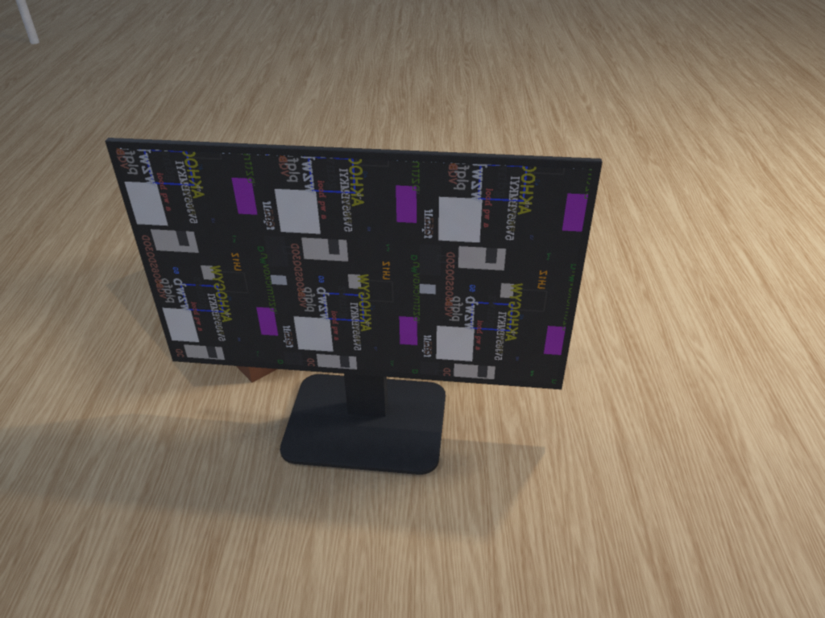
Who is nearer to the camera, the spot at pixel 313,414 or the monitor near 362,278? Return JSON. Answer: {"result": "monitor near 362,278"}
Who is nearer to the camera, the spot at pixel 230,267 or the spot at pixel 371,404? Return JSON. Answer: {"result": "spot at pixel 230,267"}
Who is nearer to the camera, the spot at pixel 298,378 or the spot at pixel 156,182? Return JSON. Answer: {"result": "spot at pixel 156,182"}
What depth does the camera see the spot at pixel 665,418 at? Report lengths in inches. Return JSON. Answer: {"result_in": 39.3}
